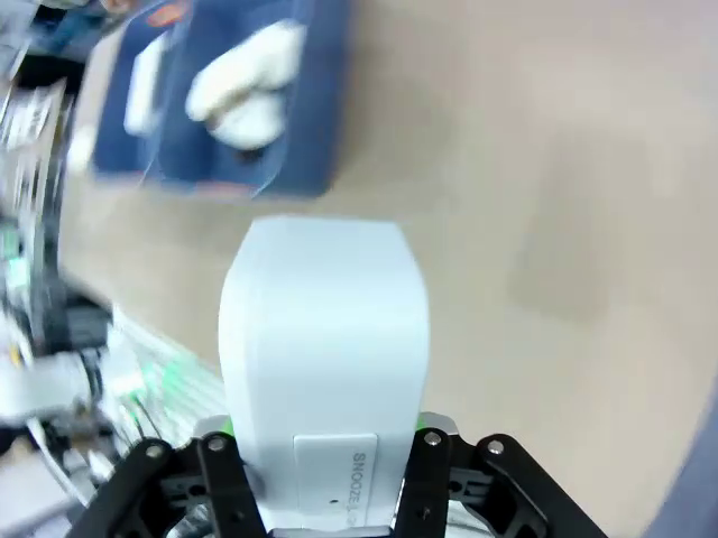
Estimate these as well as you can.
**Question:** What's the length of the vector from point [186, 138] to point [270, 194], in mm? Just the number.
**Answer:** 185

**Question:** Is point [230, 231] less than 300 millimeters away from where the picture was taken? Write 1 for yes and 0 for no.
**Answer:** 0

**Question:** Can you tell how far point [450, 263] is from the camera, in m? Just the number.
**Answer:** 0.357

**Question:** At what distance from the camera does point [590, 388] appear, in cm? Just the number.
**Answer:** 29.8

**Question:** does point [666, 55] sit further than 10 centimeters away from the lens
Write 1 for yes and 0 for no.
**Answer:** 1

